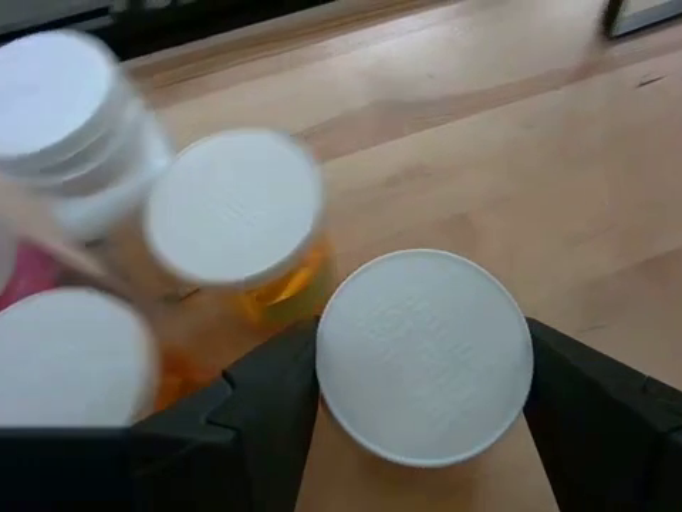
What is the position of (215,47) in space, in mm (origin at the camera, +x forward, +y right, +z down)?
(229, -60, -101)

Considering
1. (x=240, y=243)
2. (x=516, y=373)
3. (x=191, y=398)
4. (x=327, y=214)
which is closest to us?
(x=191, y=398)

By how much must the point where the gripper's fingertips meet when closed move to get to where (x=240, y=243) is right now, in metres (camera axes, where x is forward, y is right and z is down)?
(0.001, -0.043, -0.023)

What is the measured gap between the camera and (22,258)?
125 millimetres

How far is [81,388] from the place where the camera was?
0.099m

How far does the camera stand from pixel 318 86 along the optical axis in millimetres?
212

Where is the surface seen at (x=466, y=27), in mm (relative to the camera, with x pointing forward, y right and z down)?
(216, 61, -110)

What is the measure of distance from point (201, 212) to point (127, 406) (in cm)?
4.5

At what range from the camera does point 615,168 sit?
0.577ft

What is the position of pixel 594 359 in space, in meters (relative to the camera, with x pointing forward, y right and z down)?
(0.078, 0.046, 0.018)

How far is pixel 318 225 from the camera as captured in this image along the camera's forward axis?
0.367 ft

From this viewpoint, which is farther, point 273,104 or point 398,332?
point 273,104

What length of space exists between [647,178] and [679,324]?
6.0 centimetres

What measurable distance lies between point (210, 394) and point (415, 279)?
0.048 meters

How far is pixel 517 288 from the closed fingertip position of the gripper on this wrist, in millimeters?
69

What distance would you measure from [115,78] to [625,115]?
190 millimetres

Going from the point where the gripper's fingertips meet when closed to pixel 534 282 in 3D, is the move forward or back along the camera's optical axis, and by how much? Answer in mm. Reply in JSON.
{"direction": "forward", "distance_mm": 53}

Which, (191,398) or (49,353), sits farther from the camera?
(49,353)

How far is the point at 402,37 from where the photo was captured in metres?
0.218

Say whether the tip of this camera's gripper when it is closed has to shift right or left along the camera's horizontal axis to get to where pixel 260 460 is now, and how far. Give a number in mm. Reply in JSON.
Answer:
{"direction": "left", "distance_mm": 32}

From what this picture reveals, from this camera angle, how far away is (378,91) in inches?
8.13

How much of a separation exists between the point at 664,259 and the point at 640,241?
0.035 ft

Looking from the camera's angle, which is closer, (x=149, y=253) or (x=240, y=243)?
(x=240, y=243)

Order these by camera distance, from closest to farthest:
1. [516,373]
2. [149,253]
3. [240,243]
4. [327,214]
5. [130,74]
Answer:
[516,373] < [240,243] < [149,253] < [327,214] < [130,74]

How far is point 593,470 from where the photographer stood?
6.9 cm

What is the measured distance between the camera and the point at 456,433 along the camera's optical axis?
3.39 inches
